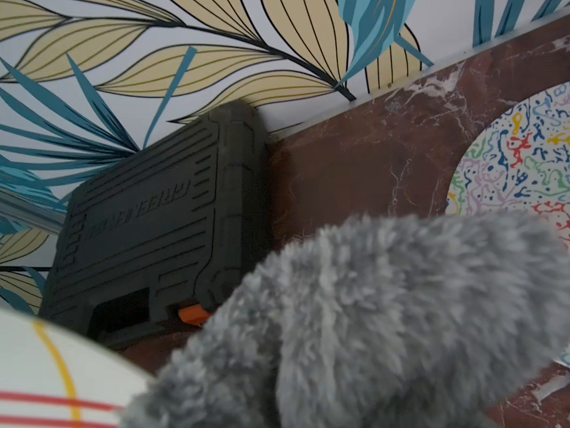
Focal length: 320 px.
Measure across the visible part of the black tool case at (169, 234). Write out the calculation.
Real size ≈ 37.3 cm
Edge pixels: (40, 308), (266, 180)
Size in the image = √((266 − 40)² + (308 − 180)²) = 260 px
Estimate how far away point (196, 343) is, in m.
0.084
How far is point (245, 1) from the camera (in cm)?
36.1
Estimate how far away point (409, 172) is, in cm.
37.0
